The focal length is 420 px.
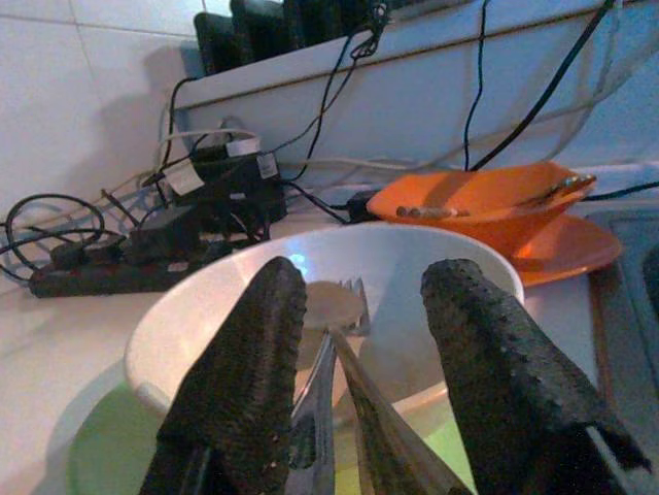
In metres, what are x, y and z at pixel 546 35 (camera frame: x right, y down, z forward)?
(0.225, -0.221, 0.428)

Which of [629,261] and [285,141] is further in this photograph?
[285,141]

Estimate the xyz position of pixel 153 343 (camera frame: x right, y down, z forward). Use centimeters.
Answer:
(-8.2, 4.5, 19.0)

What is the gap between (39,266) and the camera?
53.4 centimetres

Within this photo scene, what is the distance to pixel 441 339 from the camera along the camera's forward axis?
0.086 metres

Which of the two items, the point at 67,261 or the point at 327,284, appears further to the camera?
the point at 67,261

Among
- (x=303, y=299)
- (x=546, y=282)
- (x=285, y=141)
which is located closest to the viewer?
(x=303, y=299)

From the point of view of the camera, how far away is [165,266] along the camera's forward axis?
1.424ft

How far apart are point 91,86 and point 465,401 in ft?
2.362

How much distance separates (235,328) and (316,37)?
0.654 meters

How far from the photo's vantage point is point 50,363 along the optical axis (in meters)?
0.331

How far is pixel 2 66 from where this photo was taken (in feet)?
1.724

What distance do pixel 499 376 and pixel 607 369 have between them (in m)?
0.195

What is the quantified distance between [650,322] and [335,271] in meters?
0.195

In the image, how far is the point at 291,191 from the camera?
2.149 ft

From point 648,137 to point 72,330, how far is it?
60.8cm

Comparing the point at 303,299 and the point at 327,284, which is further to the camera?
the point at 327,284

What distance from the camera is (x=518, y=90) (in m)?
0.459

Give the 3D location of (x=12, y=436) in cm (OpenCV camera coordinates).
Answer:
(-19.2, 11.4, 24.9)

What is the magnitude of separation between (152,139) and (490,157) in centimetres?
54.9

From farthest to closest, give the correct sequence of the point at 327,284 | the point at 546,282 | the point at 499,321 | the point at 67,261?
1. the point at 67,261
2. the point at 546,282
3. the point at 327,284
4. the point at 499,321

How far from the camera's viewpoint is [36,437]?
244mm

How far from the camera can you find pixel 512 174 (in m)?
0.424
